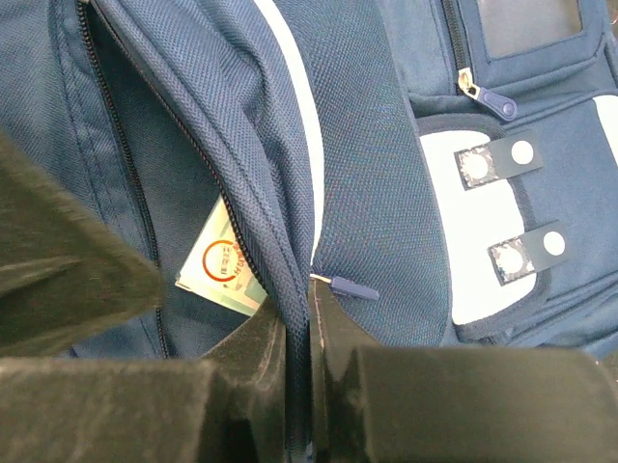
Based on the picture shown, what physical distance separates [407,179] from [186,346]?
0.105 meters

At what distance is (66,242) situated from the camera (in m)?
0.107

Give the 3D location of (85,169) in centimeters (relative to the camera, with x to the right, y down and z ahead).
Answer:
(-8.7, -2.4, 16.1)

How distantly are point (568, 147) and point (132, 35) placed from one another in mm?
173

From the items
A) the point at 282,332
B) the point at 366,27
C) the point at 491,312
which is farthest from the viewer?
the point at 491,312

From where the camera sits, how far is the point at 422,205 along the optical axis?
0.476 feet

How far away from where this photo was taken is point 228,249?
0.154m

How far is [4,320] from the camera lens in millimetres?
102

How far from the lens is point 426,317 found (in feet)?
0.483

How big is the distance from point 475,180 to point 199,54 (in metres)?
0.119

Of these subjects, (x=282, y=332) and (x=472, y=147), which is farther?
(x=472, y=147)

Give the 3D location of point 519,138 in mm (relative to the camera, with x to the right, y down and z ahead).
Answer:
(89, -39, 177)

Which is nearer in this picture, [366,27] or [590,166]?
[366,27]

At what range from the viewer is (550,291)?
0.172m

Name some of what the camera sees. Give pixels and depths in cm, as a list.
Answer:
- student bag [379, 145]: 14.6 cm

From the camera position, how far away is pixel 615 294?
0.178 metres

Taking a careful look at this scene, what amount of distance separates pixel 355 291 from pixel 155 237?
0.081 m

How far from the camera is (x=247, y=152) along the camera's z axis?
0.365 feet
